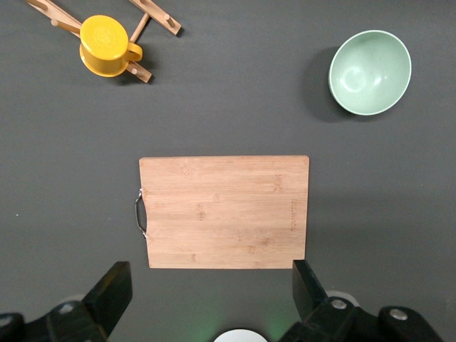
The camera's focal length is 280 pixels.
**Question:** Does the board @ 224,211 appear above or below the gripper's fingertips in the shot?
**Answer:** above

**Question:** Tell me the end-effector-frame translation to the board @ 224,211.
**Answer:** 0.003 meters left, then 0.048 meters down, then 0.393 meters forward

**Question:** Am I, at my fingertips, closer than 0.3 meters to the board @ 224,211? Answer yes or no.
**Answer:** no

